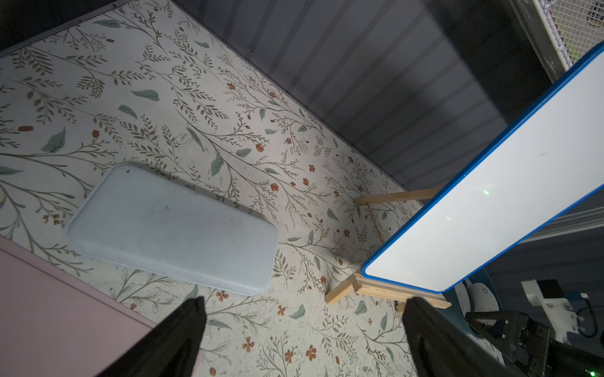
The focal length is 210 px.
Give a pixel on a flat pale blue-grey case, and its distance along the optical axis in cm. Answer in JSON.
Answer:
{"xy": [173, 229], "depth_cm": 22.7}

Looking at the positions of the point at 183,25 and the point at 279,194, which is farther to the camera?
the point at 183,25

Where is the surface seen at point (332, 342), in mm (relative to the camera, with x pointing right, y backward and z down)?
(46, -313, 215)

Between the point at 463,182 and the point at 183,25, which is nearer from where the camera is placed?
the point at 463,182

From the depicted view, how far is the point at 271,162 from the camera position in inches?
15.13

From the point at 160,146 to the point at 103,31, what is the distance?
18.3 centimetres

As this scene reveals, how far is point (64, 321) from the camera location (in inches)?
7.03

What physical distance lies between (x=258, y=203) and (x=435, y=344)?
286 millimetres

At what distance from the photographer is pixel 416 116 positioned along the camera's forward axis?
20.12 inches

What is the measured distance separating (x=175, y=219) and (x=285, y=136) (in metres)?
0.264

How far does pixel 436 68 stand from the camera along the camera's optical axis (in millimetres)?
428

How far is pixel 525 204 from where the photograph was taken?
0.257 meters

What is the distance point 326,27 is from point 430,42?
0.655 ft

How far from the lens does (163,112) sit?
0.304 m

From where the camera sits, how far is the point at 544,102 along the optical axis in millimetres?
174

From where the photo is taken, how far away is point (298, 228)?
14.21 inches

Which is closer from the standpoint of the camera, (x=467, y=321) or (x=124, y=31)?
(x=124, y=31)

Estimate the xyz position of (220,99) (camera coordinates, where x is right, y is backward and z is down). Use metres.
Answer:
(-0.144, -0.374, -0.148)
